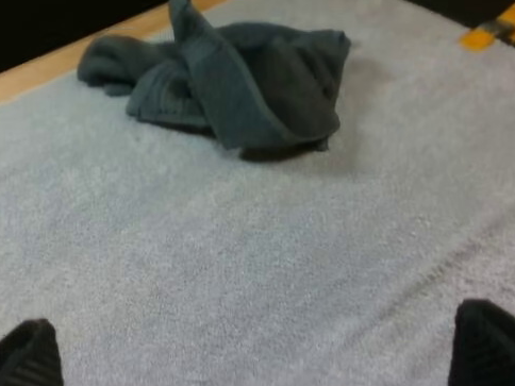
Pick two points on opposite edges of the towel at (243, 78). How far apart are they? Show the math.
True size: about 22.5 cm
Endpoints: (95, 40), (335, 103)
Size in pixels = sqrt((335 - 95)^2 + (103 - 40)^2) = 248 px
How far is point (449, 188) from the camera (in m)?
0.519
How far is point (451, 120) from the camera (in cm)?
58.7
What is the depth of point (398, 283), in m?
0.447
